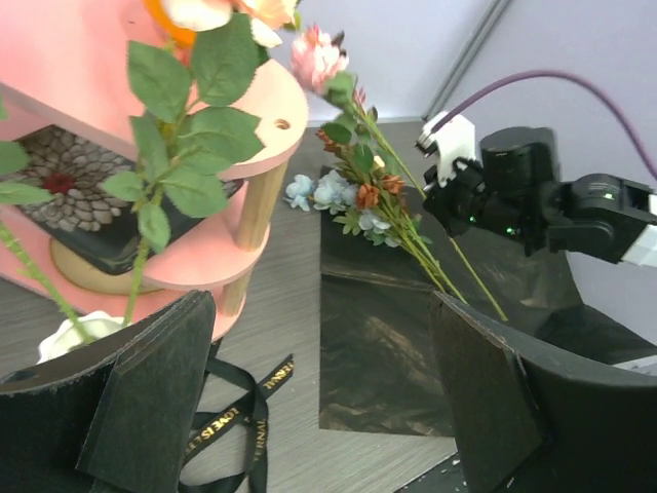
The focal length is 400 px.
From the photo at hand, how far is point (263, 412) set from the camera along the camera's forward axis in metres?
0.524

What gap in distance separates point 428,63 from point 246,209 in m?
0.769

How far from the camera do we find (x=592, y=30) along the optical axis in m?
0.751

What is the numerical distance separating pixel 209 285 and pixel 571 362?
1.228 ft

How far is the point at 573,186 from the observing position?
16.08 inches

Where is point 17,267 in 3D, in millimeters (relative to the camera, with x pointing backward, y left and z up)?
(-502, 393, -24)

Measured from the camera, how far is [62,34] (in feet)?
0.993

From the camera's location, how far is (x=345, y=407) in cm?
57.7

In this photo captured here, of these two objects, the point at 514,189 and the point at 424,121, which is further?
the point at 424,121

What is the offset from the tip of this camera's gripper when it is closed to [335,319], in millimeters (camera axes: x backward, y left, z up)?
(-502, -12, -96)

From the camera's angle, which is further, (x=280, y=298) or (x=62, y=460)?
(x=280, y=298)

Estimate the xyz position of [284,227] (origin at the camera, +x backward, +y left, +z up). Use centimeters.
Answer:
(-72.7, 8.1, 3.8)

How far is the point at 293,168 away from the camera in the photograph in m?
0.825

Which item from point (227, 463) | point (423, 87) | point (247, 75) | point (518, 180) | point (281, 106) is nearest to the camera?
point (247, 75)

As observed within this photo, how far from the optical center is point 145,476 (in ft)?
0.301

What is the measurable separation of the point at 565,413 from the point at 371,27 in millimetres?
887

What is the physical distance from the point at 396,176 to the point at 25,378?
28.49 inches

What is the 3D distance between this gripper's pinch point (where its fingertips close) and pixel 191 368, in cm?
5.1

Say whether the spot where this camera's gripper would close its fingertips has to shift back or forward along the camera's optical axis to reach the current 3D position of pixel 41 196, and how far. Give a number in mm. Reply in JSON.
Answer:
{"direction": "forward", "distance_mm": 91}

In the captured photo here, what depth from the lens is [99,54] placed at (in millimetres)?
303

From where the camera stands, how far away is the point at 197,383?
129mm

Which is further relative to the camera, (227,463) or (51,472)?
(227,463)

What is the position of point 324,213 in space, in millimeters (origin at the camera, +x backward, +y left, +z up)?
(-776, 9, 69)

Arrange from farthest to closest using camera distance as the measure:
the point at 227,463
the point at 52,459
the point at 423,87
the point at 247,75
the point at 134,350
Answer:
the point at 423,87 > the point at 227,463 > the point at 247,75 > the point at 134,350 > the point at 52,459

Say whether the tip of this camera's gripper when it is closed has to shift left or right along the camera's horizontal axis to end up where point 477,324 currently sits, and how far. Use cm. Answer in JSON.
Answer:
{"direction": "right", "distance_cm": 4.2}

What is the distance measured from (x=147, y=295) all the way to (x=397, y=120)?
30.73 inches

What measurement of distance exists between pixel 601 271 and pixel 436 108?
571 millimetres
